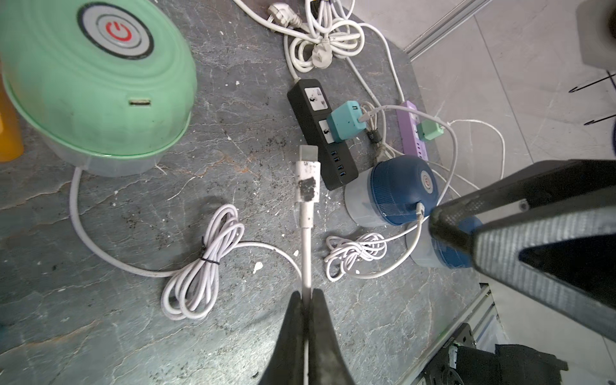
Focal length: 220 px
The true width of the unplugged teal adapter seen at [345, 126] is 1.9 inches.
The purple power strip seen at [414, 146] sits 19.7 inches from the camera.
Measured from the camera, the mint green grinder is 3.9 inches away.
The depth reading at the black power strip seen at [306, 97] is 12.2 inches.
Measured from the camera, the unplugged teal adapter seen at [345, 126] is 11.8 inches away.
